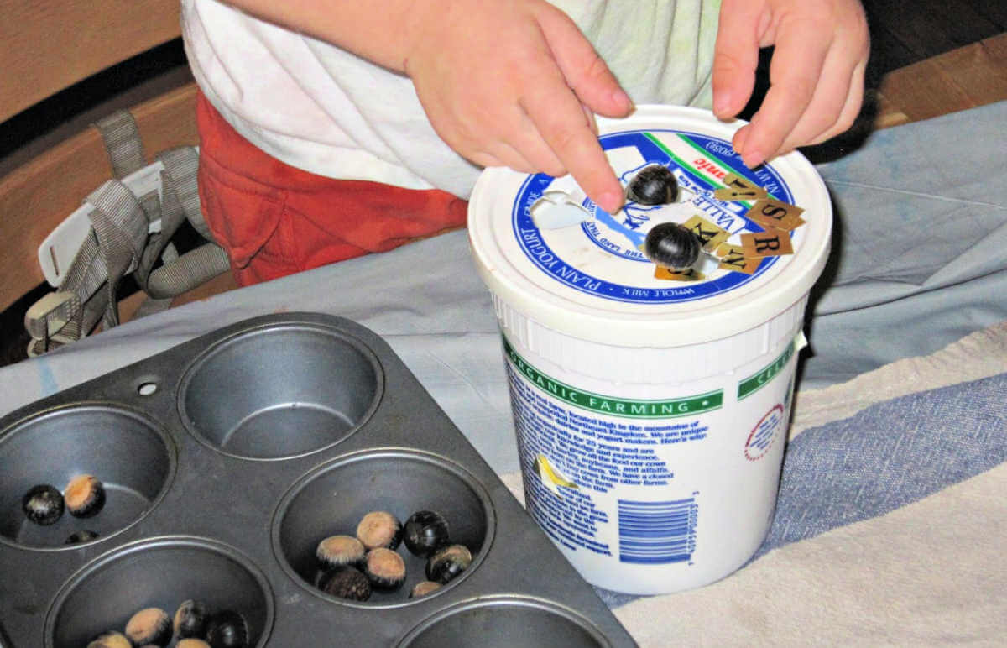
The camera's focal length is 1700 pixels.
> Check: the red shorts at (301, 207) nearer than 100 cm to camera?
Yes
